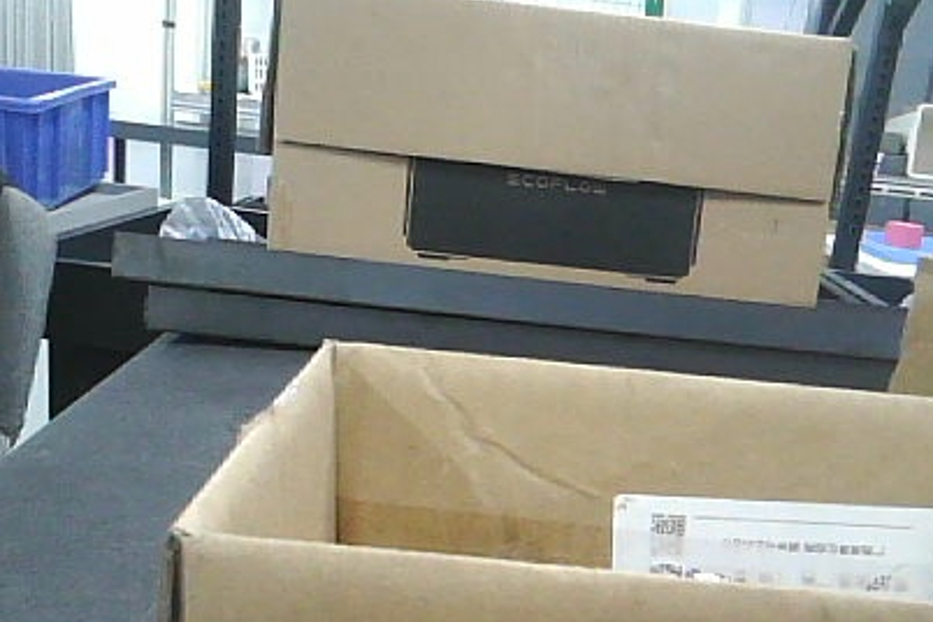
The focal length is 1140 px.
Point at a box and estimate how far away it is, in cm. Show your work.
Location: (451, 131)
Endpoints: (270, 111), (833, 174)
Span in the image = √((833 − 270)² + (174 − 111)²) = 567 px
Actual span ≈ 48.7 cm
Depth = focal length × actual span ÷ span in the image = 1140 × 48.7 ÷ 567 = 97.9 cm
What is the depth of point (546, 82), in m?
0.960
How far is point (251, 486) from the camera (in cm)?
26.0
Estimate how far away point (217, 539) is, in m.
0.215
